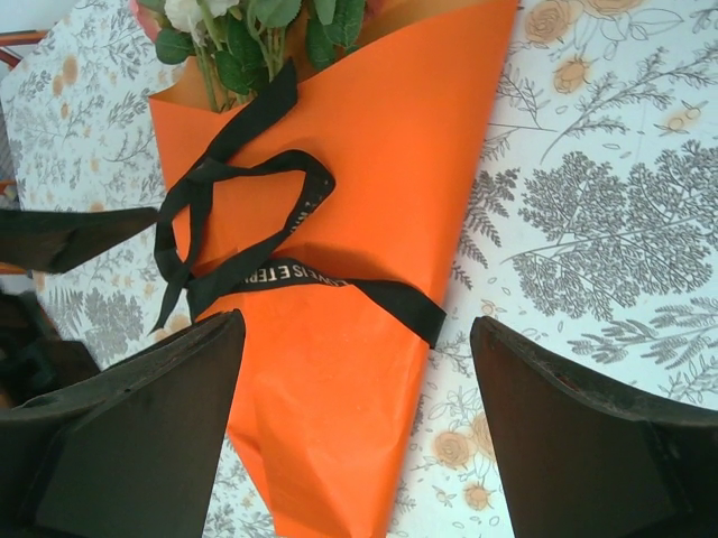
The real-world distance between the spot at (451, 252) and the spot at (693, 62) is approximately 17.3 centimetres.
The spot at (184, 377) has a depth from the camera of 10.0 centimetres.
Of the spot at (553, 207) and the spot at (94, 22), the shallower in depth is the spot at (553, 207).
Relative to the camera, the spot at (592, 500) sits at a depth of 7.2 centimetres.
Between the spot at (693, 62) and the spot at (470, 322), the more distant from the lens is the spot at (470, 322).
Seen from the camera, the spot at (451, 252) lies at a depth of 30.6 centimetres.
